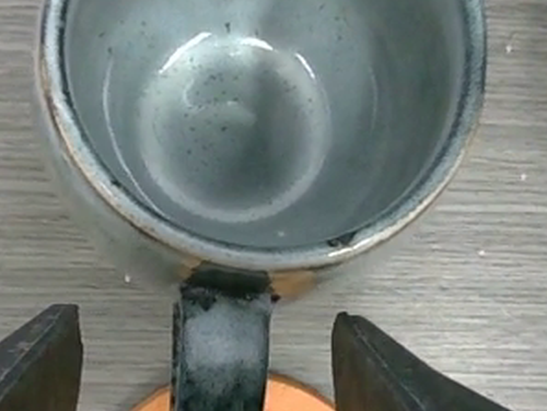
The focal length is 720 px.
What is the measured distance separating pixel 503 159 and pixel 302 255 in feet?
0.418

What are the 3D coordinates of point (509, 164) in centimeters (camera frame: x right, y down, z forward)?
(7.3, -1.2, 23.1)

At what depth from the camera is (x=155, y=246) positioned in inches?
4.91

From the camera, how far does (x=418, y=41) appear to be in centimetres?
14.3

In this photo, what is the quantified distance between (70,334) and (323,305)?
3.96 inches

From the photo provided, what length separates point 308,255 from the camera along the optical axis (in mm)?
124

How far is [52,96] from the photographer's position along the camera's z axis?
12.1cm

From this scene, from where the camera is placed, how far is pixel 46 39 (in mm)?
122

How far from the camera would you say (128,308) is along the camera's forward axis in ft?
0.693

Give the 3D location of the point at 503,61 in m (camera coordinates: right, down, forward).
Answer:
(0.071, -0.045, 0.234)

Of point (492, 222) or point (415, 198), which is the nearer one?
point (415, 198)

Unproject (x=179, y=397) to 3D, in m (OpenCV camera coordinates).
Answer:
(-0.017, 0.036, 0.131)

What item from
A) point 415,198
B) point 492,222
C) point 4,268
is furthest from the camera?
point 492,222

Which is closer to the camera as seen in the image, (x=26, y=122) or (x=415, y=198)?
(x=415, y=198)

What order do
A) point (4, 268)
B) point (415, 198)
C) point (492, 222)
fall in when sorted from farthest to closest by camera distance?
point (492, 222) > point (4, 268) > point (415, 198)

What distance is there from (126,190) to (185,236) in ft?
0.043

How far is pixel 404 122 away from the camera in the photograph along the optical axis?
146mm

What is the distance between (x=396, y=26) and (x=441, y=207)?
0.301 feet

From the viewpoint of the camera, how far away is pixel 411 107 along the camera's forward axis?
0.478 ft

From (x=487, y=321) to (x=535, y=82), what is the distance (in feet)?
0.250

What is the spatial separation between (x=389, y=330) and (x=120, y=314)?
0.081m

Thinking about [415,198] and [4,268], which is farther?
[4,268]

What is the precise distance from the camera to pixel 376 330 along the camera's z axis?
0.432 feet
